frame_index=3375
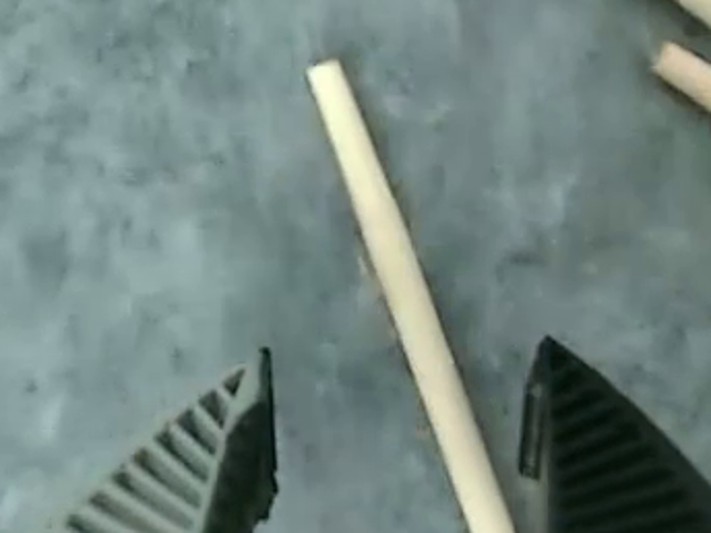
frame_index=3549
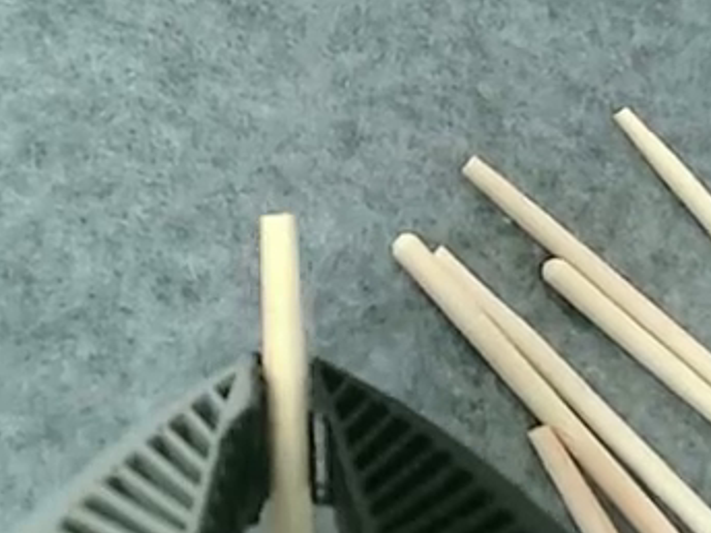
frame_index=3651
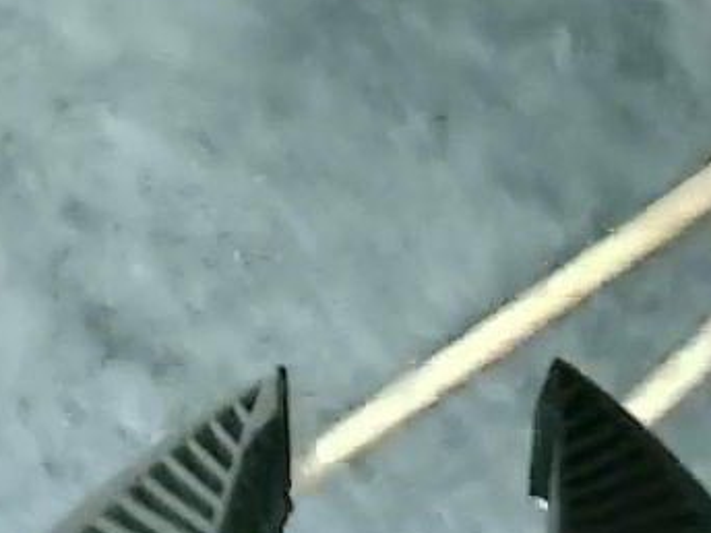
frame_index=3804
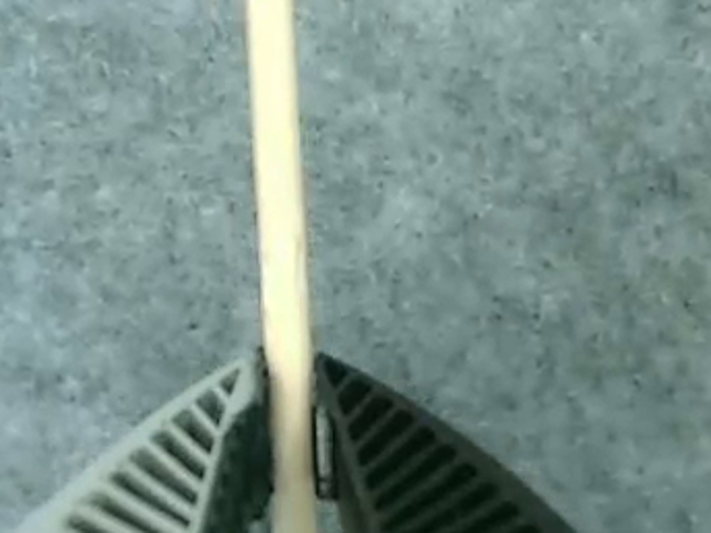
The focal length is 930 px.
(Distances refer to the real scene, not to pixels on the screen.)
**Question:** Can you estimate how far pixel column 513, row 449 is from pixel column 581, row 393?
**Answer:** Approximately 0.5 inches.

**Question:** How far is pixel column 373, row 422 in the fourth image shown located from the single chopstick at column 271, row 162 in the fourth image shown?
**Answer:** Somewhere around 1.6 inches.

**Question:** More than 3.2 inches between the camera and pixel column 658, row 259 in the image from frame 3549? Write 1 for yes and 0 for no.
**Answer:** 1

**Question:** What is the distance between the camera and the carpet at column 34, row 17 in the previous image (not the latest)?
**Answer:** I'd say 7.1 inches.

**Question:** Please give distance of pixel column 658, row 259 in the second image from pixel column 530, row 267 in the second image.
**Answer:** My estimate is 1.2 inches.

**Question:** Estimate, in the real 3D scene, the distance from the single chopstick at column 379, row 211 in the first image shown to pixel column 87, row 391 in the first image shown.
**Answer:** Somewhere around 2.1 inches.

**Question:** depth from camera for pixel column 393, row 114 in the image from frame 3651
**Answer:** Roughly 6.8 inches.

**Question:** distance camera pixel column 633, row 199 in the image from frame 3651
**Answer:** 6.7 inches.

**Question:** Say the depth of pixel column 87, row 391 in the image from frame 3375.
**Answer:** It's 5.9 inches away.

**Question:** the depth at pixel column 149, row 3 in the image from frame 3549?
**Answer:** Pixel column 149, row 3 in the image from frame 3549 sits about 7.4 inches away.

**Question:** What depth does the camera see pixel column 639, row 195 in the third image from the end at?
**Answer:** 7.9 inches.

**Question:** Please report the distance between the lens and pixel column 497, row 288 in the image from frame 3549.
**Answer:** Estimated at 7.3 inches.

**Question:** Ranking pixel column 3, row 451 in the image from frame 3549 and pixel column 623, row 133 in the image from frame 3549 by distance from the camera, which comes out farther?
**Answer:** Pixel column 623, row 133 in the image from frame 3549.

